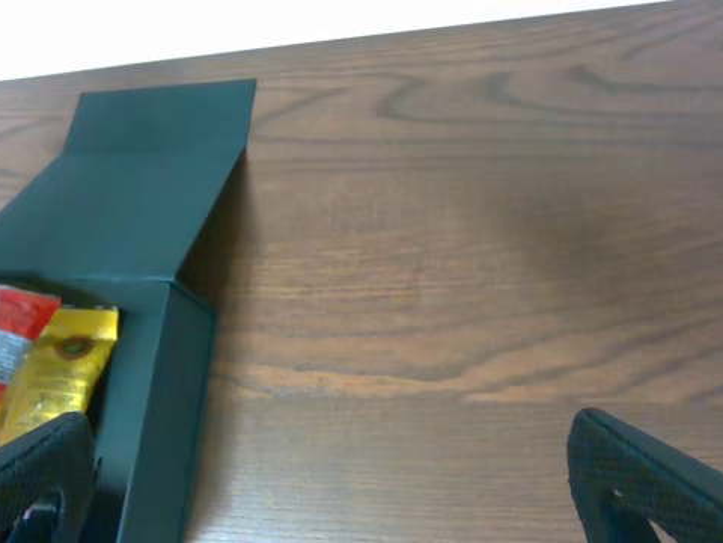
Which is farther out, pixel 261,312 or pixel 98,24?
It's pixel 98,24.
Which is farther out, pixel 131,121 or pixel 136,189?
It's pixel 131,121.
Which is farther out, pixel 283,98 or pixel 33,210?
It's pixel 283,98.
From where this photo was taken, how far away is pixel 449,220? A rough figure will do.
That's 40cm.
